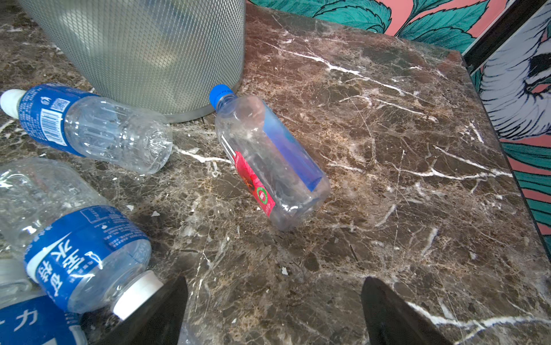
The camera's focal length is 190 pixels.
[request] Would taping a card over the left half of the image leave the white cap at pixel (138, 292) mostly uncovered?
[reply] no
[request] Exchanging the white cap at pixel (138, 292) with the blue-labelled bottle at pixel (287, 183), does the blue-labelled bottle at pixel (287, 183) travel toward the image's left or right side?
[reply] left
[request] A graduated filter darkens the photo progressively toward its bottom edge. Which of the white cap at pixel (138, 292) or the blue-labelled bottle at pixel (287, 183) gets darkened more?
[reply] the white cap
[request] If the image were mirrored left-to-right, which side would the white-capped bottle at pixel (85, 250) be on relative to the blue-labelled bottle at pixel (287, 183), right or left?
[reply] right
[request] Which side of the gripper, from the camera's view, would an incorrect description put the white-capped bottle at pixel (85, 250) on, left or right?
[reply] right
